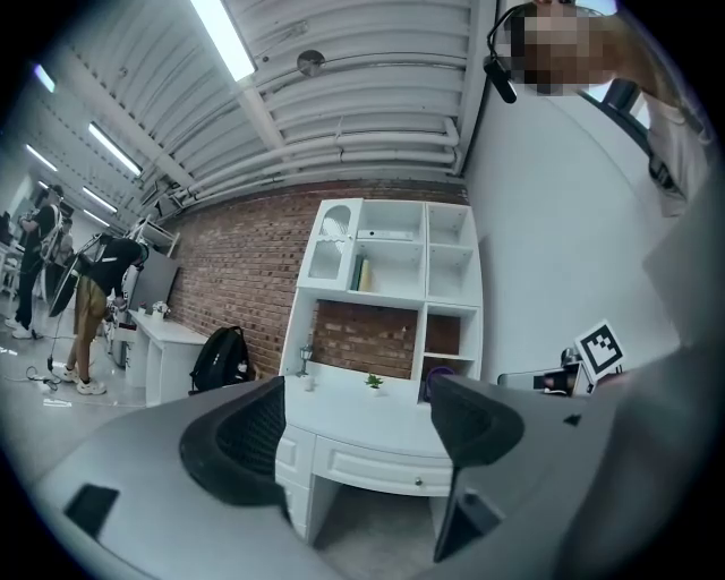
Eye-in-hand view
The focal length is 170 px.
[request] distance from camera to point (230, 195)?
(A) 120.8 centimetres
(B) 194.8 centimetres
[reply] B
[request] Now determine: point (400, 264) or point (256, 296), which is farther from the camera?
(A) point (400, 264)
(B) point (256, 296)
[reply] B
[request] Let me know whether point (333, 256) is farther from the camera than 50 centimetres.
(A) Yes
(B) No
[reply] A
